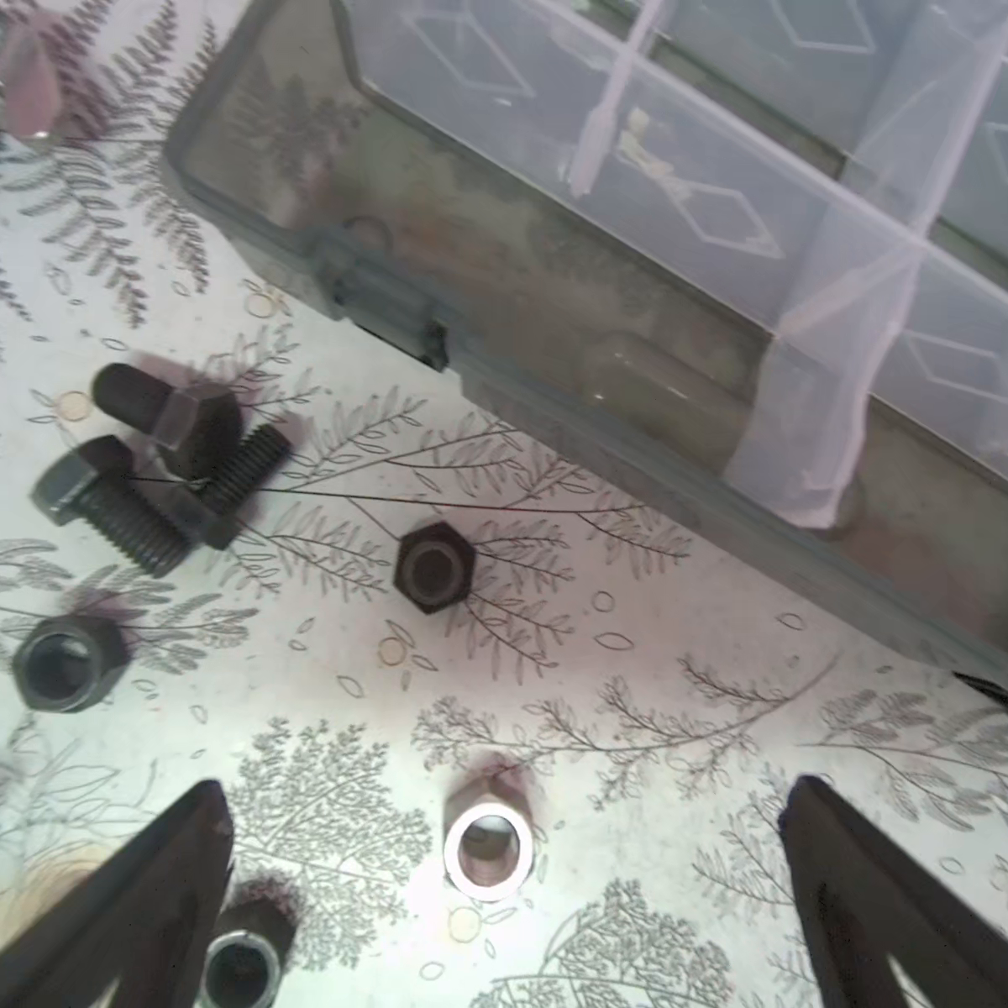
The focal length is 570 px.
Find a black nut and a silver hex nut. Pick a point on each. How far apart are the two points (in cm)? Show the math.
Black nut: at (434, 568), depth ≈ 15.4 cm
Silver hex nut: at (489, 847), depth ≈ 15.7 cm
Difference across the image ≈ 7.4 cm
Depth difference = 15.7 - 15.4 = 0.3 cm
Distance = √(difference across the image² + depth difference²) = √(7.4² + 0.3²) = 7.4 cm
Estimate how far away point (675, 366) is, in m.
0.175
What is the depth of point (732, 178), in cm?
12.8
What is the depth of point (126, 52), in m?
0.166
